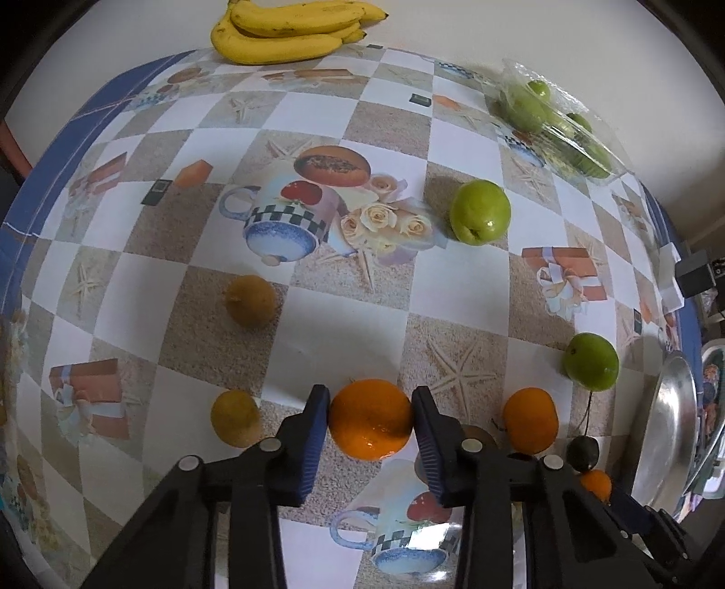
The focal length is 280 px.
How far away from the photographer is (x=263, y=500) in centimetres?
5.4

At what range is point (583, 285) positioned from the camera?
179 millimetres

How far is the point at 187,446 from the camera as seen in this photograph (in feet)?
0.376

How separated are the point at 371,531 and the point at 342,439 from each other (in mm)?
65

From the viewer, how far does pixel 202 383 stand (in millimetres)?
126

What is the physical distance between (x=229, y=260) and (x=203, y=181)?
0.074 metres

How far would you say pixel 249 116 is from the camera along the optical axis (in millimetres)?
174

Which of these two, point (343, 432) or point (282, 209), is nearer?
point (343, 432)

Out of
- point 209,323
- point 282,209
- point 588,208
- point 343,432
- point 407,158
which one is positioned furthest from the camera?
point 588,208

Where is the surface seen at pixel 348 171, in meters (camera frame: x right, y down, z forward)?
(-0.013, -0.099, 0.170)

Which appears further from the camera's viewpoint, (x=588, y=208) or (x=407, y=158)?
(x=588, y=208)

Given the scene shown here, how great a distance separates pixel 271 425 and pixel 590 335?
19.6 cm

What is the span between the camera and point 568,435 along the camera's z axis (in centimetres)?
14.6

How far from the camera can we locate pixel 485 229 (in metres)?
0.142

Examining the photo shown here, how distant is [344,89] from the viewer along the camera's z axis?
0.646ft

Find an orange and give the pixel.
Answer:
(371,419)

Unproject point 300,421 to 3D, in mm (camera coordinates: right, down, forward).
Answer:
(-24, 36, 91)

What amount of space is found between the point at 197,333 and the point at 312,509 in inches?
4.40

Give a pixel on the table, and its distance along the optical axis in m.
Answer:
(344, 313), 0.146 m
